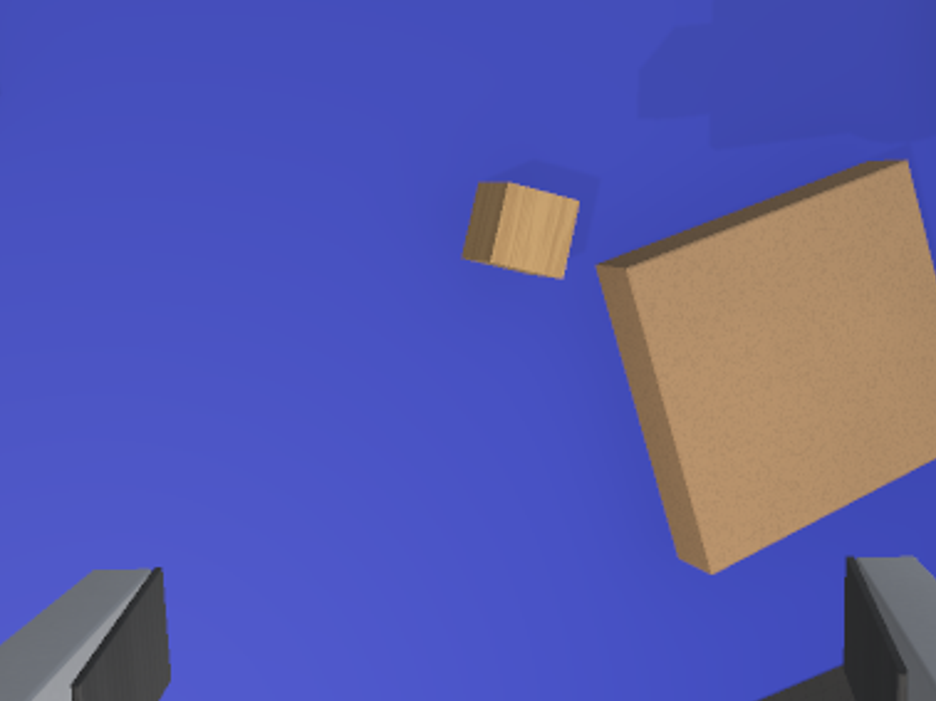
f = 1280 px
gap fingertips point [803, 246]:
0.347 meters.
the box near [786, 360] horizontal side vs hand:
Right.
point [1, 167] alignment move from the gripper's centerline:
Left: 0.165 meters; up: 0.016 meters.
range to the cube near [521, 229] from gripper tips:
0.283 meters.
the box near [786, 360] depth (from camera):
0.477 meters.
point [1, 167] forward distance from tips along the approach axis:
0.242 meters.
